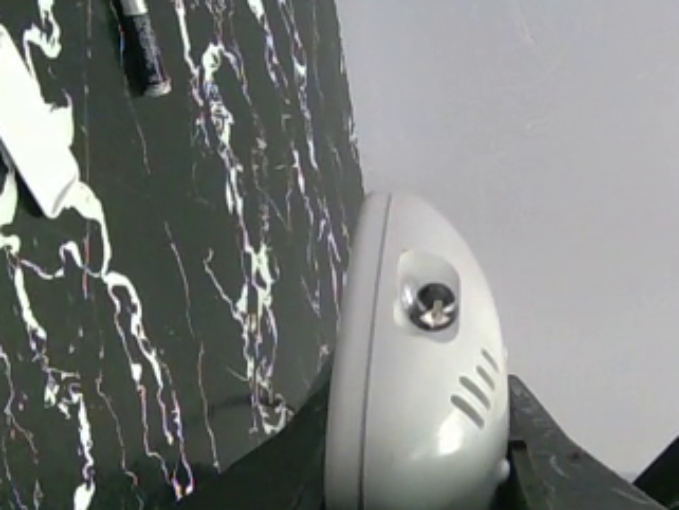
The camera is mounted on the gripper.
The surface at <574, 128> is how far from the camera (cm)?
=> approximately 69.7 centimetres
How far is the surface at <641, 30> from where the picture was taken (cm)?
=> approximately 65.8 centimetres
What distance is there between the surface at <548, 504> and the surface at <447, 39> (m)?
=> approximately 0.656 metres
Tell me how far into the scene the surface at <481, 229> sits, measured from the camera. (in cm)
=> approximately 75.0 centimetres
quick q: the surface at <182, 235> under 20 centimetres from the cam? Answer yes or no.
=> no
